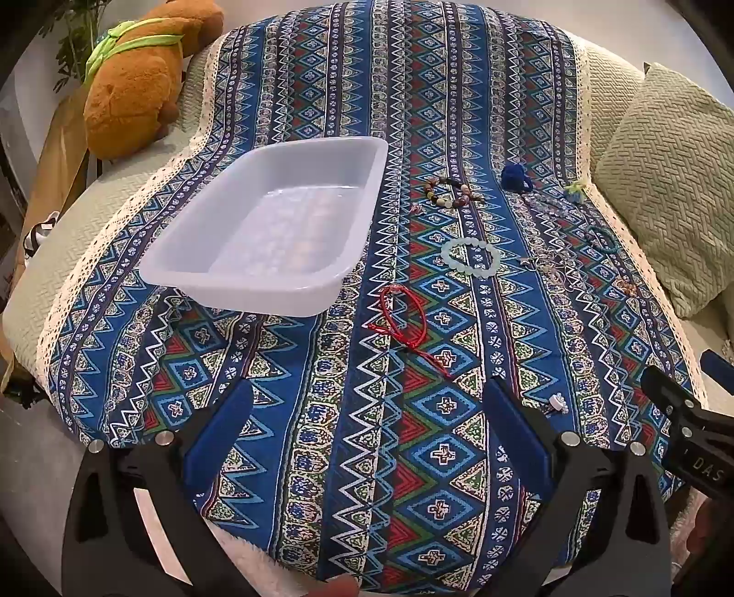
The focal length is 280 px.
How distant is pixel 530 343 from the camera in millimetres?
202

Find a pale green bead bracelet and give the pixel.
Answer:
(470, 257)

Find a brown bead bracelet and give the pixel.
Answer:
(452, 193)

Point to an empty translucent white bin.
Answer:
(257, 299)

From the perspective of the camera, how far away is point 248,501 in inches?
5.54

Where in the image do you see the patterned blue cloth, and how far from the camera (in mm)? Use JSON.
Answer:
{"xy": [321, 436], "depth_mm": 169}

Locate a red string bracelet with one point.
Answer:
(404,317)

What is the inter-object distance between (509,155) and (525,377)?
0.402m

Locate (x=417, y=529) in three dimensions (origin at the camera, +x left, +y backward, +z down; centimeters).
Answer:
(-3.1, -12.6, 13.9)

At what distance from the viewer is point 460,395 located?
0.595 feet

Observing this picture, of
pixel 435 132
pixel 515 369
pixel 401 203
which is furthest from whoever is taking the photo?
pixel 435 132

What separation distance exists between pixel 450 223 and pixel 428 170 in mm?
142

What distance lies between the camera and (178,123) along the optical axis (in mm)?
425

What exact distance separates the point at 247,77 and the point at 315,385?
22.21 inches

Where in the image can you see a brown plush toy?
[138,92]

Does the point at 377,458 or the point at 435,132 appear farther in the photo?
the point at 435,132

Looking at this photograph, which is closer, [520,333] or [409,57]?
[520,333]

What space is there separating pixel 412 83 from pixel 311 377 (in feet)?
1.551

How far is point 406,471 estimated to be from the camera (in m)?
0.151

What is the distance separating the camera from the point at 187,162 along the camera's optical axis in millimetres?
383

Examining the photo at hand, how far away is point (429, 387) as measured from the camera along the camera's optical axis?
188mm

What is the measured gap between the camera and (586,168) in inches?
14.78

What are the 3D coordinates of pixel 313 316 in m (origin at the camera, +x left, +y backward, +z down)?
(0.045, -0.237, 0.014)
